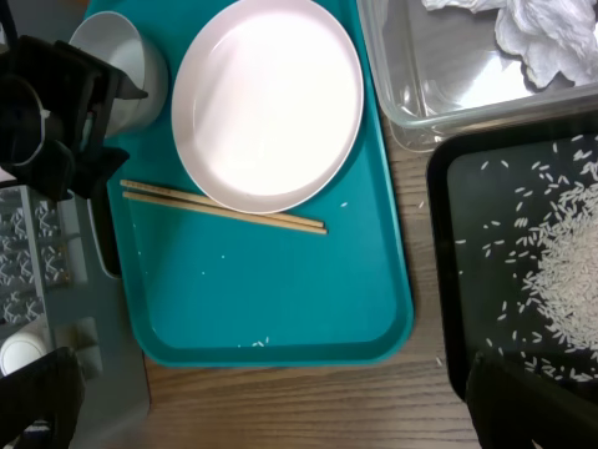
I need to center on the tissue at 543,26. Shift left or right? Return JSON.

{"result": "right"}

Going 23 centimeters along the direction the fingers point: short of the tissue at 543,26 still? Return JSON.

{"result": false}

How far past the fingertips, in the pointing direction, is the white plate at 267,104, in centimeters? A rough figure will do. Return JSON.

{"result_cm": 30}

